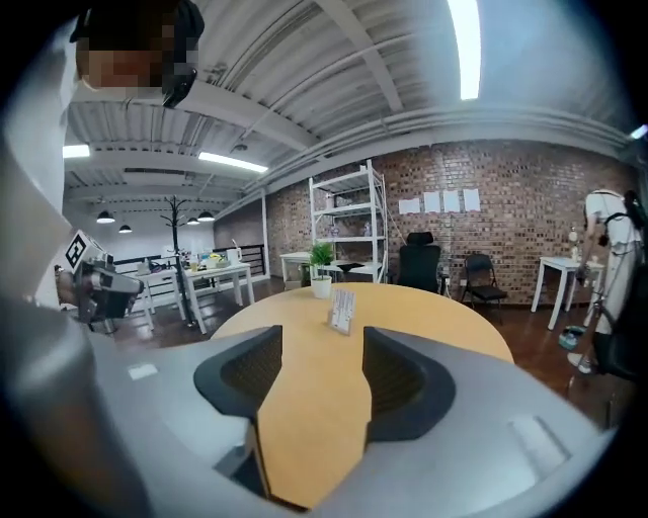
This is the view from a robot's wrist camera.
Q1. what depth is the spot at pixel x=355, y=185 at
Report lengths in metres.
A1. 2.352 metres

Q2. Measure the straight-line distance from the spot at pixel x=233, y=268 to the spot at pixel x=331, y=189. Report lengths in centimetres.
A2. 198.5 centimetres

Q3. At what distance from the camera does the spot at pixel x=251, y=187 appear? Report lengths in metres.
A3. 3.828 metres

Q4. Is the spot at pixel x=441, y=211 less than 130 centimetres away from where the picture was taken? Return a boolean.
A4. false

